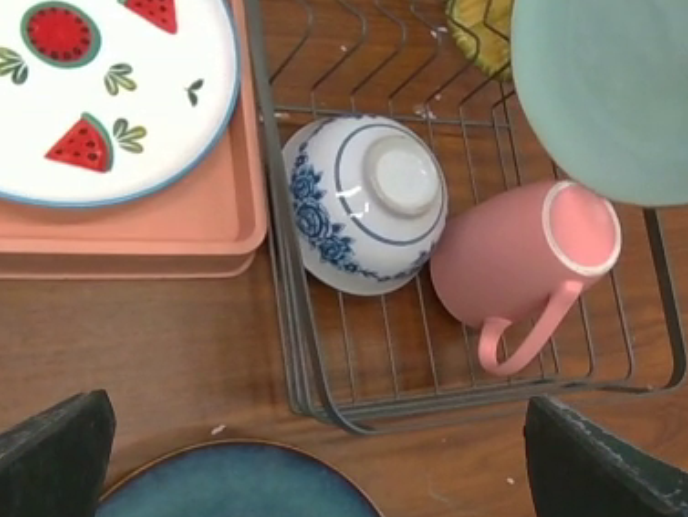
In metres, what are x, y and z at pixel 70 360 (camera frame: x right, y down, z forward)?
(-0.149, 0.056, 0.386)

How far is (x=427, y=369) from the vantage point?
48.2 centimetres

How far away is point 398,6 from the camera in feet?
1.820

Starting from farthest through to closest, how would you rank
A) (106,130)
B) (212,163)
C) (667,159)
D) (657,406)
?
(657,406) → (212,163) → (106,130) → (667,159)

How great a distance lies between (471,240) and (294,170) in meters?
0.117

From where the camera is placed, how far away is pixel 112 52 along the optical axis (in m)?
0.414

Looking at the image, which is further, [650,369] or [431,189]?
[650,369]

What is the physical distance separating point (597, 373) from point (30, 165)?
16.88 inches

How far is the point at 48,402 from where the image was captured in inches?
14.80

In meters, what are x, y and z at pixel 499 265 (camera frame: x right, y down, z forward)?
(0.093, 0.005, 0.425)

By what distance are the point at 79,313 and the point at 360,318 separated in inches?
6.88

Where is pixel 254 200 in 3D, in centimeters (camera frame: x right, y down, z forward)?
(-5.2, -3.4, 41.9)

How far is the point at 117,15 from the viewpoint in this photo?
42.1 cm

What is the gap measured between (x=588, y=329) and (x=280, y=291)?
26.2 centimetres

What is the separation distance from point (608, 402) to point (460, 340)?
0.146 m

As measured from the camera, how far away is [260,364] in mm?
433

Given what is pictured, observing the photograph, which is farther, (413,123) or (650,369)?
(650,369)

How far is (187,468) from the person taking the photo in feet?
1.219

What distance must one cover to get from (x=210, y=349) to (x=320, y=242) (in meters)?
0.092

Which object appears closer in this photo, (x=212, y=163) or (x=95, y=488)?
(x=95, y=488)

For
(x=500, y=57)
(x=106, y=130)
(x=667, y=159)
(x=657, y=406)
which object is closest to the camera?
(x=667, y=159)

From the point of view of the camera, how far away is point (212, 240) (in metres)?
0.418

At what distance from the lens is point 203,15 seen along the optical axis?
441mm
